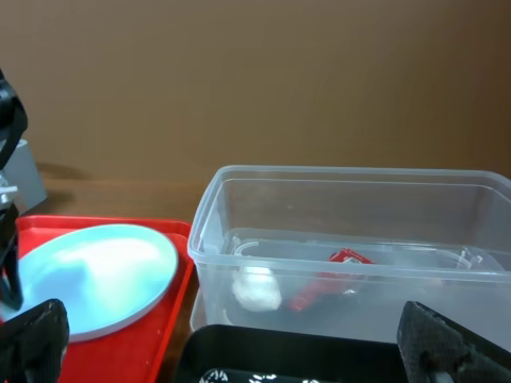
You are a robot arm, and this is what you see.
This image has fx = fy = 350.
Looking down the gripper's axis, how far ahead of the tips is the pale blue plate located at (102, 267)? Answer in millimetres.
That'd be 257 millimetres.

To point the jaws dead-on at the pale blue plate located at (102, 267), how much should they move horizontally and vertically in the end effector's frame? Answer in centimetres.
You'd move 15.5 centimetres to the left and 17.9 centimetres down.

